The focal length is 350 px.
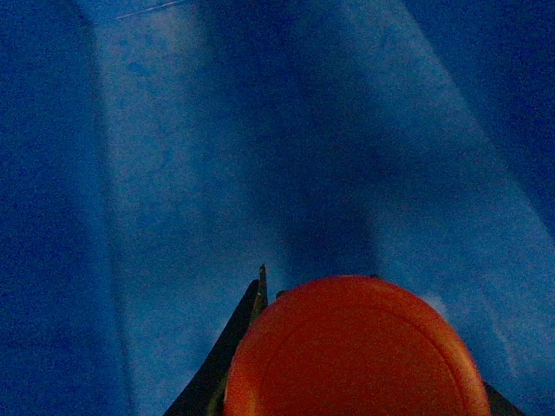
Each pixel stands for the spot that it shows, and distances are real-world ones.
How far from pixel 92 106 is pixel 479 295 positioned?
1.121ft

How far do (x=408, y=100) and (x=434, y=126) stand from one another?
32 mm

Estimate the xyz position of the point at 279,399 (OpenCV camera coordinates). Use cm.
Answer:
(-0.1, 3.0, 5.6)

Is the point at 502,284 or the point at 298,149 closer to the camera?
the point at 502,284

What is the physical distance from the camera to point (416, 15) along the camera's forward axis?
0.32 metres

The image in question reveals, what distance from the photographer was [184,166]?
0.29m

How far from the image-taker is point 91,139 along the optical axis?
28.9cm

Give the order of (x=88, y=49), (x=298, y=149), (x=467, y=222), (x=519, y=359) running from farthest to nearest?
(x=88, y=49) → (x=298, y=149) → (x=467, y=222) → (x=519, y=359)

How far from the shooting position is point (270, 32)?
1.085 feet

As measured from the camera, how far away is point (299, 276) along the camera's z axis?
0.24 metres

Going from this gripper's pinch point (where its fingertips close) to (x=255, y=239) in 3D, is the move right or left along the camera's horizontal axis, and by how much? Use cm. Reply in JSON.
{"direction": "left", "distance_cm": 3.0}

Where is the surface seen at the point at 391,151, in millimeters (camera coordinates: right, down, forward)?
(85, -51, 279)

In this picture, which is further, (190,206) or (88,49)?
(88,49)

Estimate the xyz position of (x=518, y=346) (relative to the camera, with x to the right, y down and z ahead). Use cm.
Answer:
(14.7, 8.3, 21.8)

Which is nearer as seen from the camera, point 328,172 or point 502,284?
point 502,284

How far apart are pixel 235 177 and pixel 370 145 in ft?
0.37

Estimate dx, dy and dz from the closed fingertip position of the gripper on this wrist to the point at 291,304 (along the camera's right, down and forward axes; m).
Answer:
(-0.007, -0.006, -0.038)

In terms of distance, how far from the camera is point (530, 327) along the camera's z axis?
0.724ft

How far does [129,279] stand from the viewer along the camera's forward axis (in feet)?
0.83

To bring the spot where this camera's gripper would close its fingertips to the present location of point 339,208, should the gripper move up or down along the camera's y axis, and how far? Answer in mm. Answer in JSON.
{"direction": "up", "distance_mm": 27}

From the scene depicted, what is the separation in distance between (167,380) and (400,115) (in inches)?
10.40

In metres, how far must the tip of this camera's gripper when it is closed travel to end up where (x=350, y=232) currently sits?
0.16

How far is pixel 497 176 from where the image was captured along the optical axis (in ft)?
0.85

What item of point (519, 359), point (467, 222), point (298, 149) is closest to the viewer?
point (519, 359)

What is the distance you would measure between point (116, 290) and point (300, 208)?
0.14 meters

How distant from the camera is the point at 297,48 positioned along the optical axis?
32.2 cm
